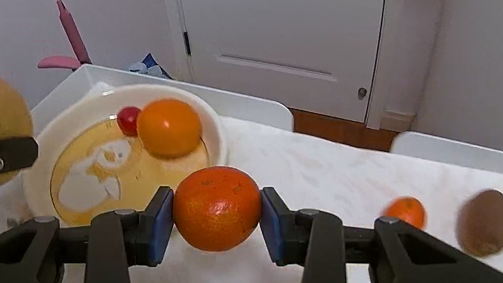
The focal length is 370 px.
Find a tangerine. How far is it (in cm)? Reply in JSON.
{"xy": [218, 200], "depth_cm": 12.1}
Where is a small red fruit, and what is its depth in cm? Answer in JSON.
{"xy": [128, 115], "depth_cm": 37.3}
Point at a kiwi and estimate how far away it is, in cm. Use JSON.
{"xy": [486, 215], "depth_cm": 22.9}
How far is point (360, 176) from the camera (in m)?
0.32
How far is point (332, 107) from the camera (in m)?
1.40
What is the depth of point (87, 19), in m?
1.04
